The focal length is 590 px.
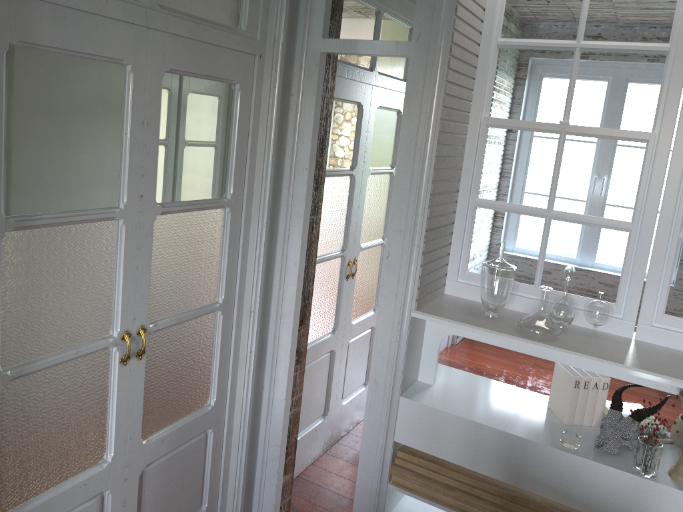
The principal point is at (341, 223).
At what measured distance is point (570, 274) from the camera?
7.00 feet

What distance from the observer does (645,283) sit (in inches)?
84.1

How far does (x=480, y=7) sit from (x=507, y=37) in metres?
0.16

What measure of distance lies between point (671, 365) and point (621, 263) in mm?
411

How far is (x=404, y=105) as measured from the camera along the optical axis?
7.09 ft

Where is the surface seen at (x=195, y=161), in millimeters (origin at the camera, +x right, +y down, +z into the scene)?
(-509, -214, 2064)

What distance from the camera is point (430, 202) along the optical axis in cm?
216

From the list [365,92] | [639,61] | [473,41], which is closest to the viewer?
[639,61]

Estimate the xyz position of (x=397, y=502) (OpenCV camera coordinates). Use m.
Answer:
(0.24, 1.19, 2.50)

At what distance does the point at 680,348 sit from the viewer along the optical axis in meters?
2.10

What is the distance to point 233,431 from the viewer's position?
251 cm

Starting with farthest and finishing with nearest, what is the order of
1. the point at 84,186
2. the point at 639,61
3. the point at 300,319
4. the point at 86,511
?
the point at 300,319, the point at 639,61, the point at 86,511, the point at 84,186

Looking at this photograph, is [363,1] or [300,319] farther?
[300,319]

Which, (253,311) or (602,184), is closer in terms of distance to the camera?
(602,184)

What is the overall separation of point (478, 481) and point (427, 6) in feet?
5.69

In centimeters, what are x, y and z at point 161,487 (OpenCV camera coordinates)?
(-67, 99, 220)

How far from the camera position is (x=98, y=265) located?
69.8 inches

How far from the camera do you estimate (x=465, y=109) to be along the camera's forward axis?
232 centimetres

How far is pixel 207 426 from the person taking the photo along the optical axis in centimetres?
237

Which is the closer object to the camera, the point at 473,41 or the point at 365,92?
the point at 473,41

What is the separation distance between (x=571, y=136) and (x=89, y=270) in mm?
1753

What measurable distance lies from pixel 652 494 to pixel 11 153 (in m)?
2.14

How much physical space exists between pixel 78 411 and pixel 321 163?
134 centimetres
